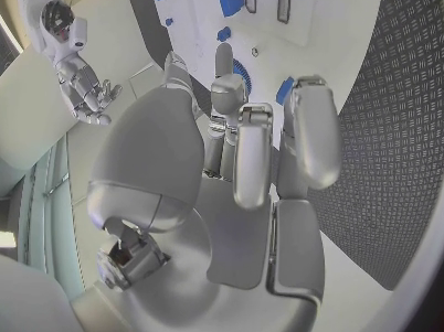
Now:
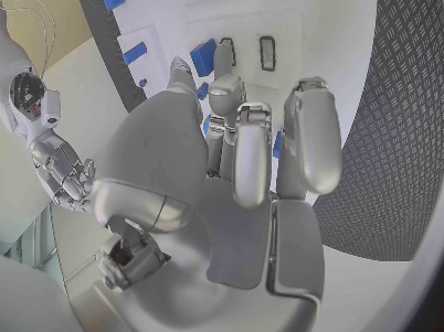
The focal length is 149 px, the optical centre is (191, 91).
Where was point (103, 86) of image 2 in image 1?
[126, 25]
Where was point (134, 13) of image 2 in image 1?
out of view
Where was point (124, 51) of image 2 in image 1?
out of view
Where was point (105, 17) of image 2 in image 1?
out of view
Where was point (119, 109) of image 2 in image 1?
[141, 46]
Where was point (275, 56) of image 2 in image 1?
[290, 11]
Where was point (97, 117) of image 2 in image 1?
[118, 55]
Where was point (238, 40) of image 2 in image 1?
out of view
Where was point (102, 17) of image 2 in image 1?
out of view
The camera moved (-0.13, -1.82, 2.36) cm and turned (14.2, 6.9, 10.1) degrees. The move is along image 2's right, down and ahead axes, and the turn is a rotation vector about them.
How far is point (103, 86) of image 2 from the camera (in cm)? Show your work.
Same point in image 1: (126, 25)
Lens distortion: too large to triangulate
Depth by eye ≈ 141.0 cm
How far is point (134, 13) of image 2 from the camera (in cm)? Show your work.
Same point in image 1: out of view, so can't triangulate
Depth by eye ≈ 22.2 cm
